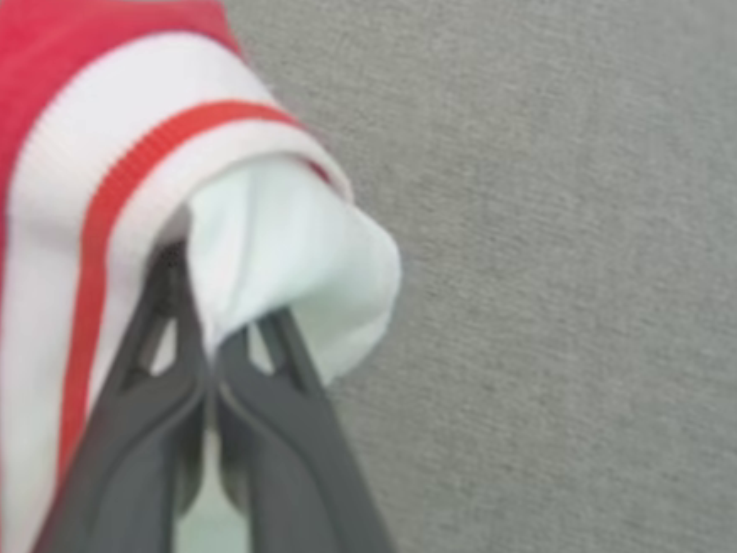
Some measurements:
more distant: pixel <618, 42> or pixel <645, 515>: pixel <618, 42>
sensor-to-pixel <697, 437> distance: 10 inches
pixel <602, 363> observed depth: 10 inches
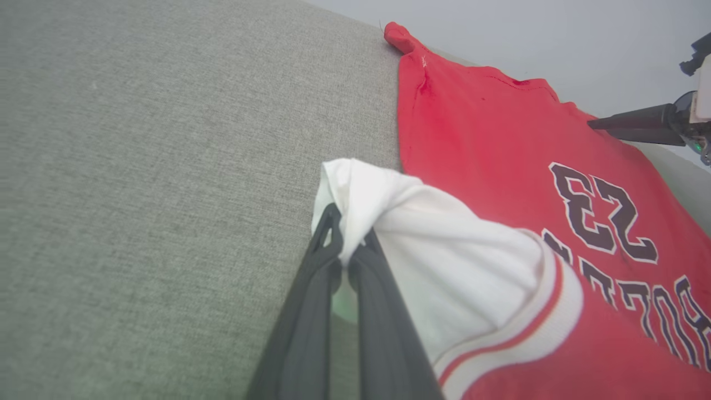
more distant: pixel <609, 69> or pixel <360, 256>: pixel <609, 69>
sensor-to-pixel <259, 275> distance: 5 inches
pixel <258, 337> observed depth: 4 inches
